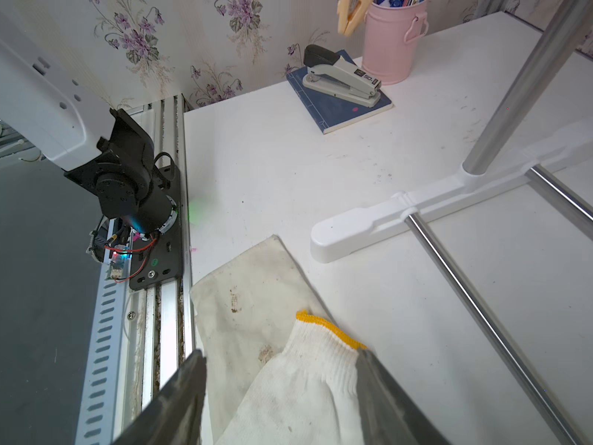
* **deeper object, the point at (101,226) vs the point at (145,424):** point at (101,226)
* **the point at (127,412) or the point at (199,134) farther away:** point at (199,134)
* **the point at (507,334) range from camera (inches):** 10.4
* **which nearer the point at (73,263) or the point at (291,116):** point at (73,263)
